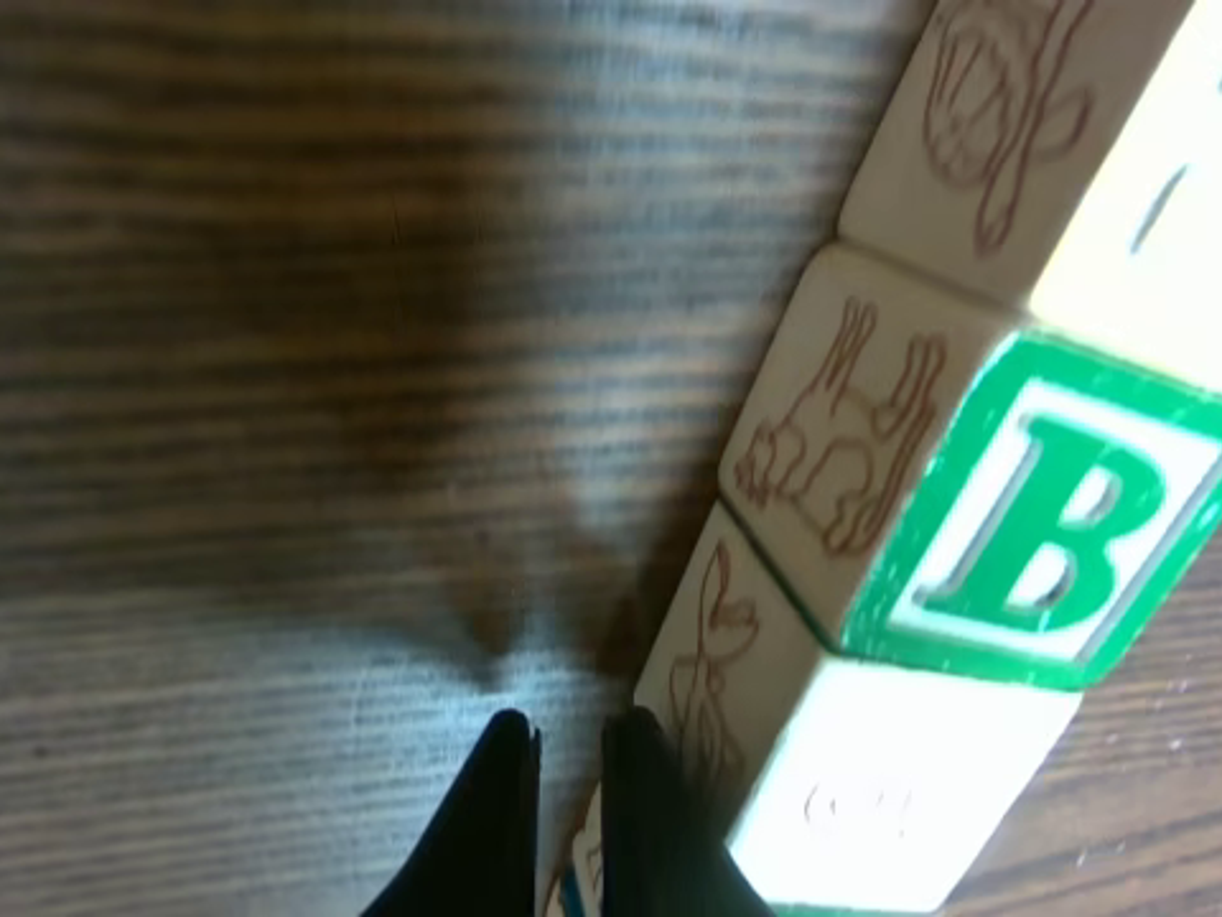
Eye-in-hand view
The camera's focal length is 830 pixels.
- How wide does the block at (981, 482) measure? A rough figure will do.
- approx. 30 mm
- Could you estimate how far the block at (981, 482) is from the camera? A rough figure will do.
- approx. 64 mm
